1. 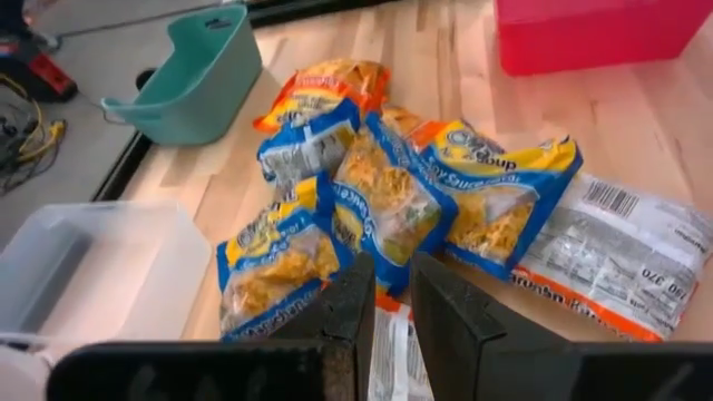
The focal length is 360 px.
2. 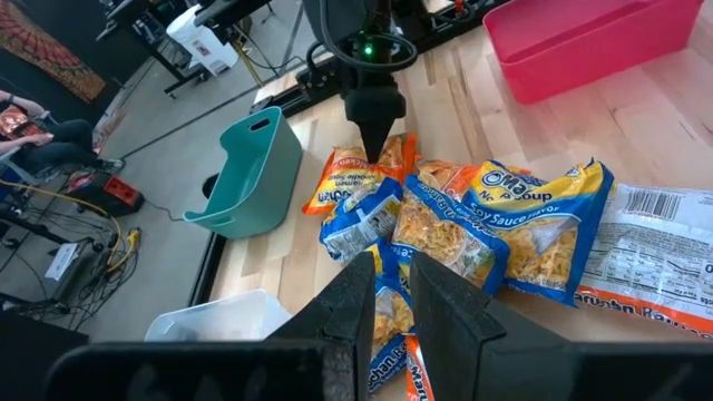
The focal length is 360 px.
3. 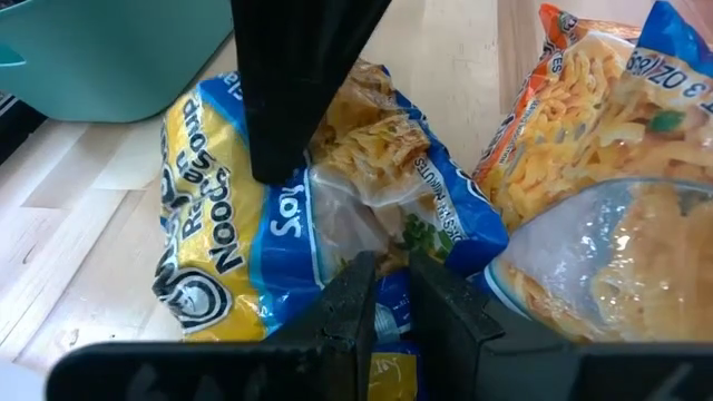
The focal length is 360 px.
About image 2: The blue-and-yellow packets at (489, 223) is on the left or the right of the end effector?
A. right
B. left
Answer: A. right
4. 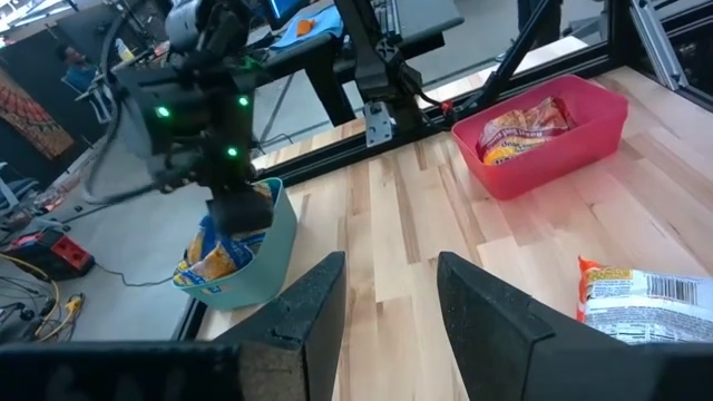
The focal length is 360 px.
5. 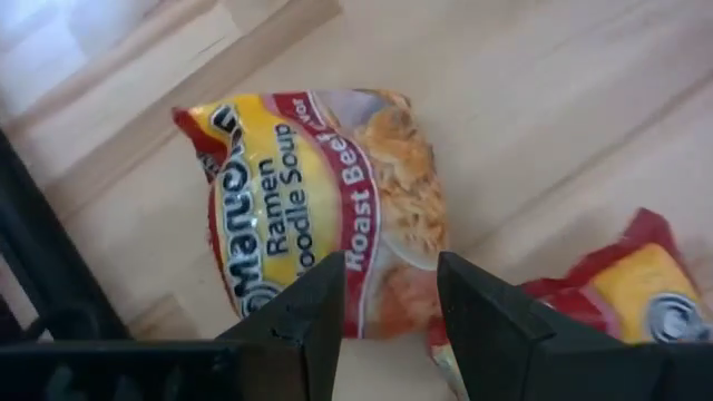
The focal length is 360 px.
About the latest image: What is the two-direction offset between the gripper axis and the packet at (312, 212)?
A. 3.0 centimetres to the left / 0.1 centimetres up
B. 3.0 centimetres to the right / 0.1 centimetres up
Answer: A. 3.0 centimetres to the left / 0.1 centimetres up
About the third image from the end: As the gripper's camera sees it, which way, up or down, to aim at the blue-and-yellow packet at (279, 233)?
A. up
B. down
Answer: A. up
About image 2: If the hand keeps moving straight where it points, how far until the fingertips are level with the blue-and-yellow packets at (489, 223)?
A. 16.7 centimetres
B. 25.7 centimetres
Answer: A. 16.7 centimetres
